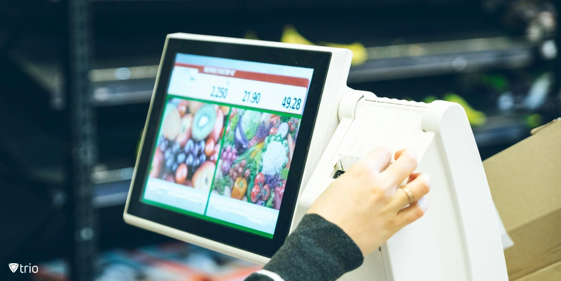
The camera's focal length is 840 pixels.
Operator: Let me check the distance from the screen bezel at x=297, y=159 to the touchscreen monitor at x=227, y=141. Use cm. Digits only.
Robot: 9.8
